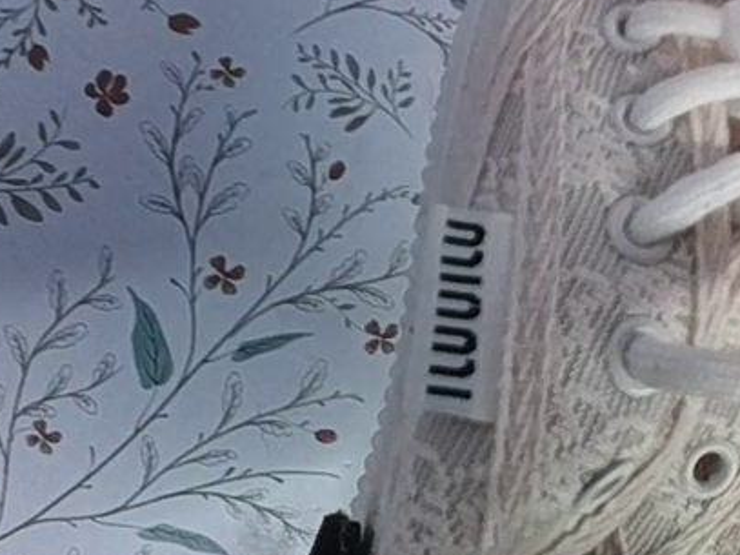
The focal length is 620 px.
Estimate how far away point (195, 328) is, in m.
0.208
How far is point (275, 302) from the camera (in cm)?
21.8
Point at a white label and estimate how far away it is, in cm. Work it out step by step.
Position in the image: (462, 273)
Opposite edges: (450, 413), (472, 212)
Size in the image = √((472 - 450)² + (413 - 212)²) = 202 px
Physical size ≈ 2.5 cm
Depth = focal length · physical size / size in the image = 620 · 2.5 / 202 = 7.7 cm
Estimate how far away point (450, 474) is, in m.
0.071
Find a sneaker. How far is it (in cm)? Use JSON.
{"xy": [677, 179], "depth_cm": 7.4}
